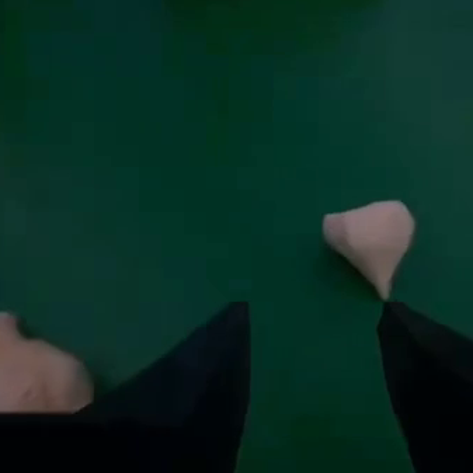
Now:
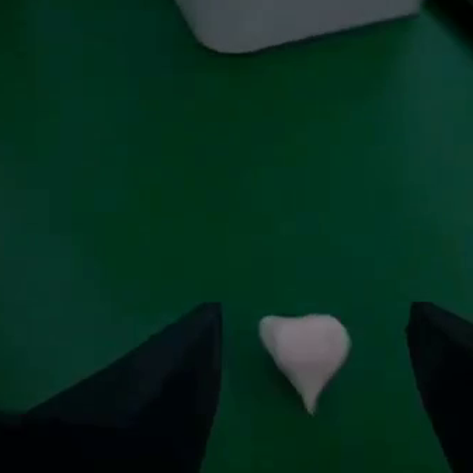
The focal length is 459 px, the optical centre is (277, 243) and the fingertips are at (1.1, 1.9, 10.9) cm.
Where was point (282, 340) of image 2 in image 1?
[350, 230]
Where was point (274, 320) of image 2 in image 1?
[337, 216]
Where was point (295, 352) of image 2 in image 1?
[363, 241]
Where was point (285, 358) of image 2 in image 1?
[354, 247]
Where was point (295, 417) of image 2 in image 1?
[371, 304]
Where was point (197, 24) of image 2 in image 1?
out of view
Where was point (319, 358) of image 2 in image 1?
[387, 244]
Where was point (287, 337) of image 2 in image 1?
[354, 227]
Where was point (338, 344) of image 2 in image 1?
[404, 228]
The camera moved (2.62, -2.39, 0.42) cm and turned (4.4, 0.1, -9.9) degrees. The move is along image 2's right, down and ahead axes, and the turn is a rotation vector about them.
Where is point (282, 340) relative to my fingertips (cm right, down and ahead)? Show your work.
Same point in image 1: (350, 230)
Lens distortion: small
Corrected for the turn = (350, 230) rotated by (-4.4, -0.1, 9.9) degrees = (347, 278)
Disparity in x = 347 - 282 = 65 px
Pixels from centre = 347 - 277 = 70 px
Depth = (focal length * move right - pixels from centre * move ahead) / disparity = (459 * 2.62 - 70 * 0.42) / 65 = (1202.58 - 29.4) / 65 = 1173.18 / 65 = 18.0 cm
Right of the camera = (x - centre x) * depth / focal length = (282 - 277) * 18.0 / 459 = 0.2 cm
Down from the camera = (y - centre y) * depth / focal length = (340 - 243) * 18.0 / 459 = 3.8 cm
From the fingertips = (right, down, depth) - fingertips = (0.2, 3.8, 18.0) - (1.1, 1.9, 10.9) = (-0.9, 1.9, 7.1) cm
Between the fingers? no
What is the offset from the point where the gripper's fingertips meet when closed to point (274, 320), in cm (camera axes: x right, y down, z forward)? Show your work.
Same point in image 1: (337, 216)
Lens distortion: small
Corrected for the turn = (337, 216) rotated by (-4.4, -0.1, 9.9) degrees = (337, 262)
Disparity in x = 337 - 274 = 63 px
Pixels from centre = 337 - 277 = 60 px
Depth = (focal length * move right - pixels from centre * move ahead) / disparity = (459 * 2.62 - 60 * 0.42) / 63 = (1202.58 - 25.2) / 63 = 1177.38 / 63 = 18.7 cm
Right of the camera = (x - centre x) * depth / focal length = (274 - 277) * 18.7 / 459 = -0.1 cm
Down from the camera = (y - centre y) * depth / focal length = (320 - 243) * 18.7 / 459 = 3.1 cm
From the fingertips = (right, down, depth) - fingertips = (-0.1, 3.1, 18.7) - (1.1, 1.9, 10.9) = (-1.2, 1.2, 7.8) cm
Between the fingers? no
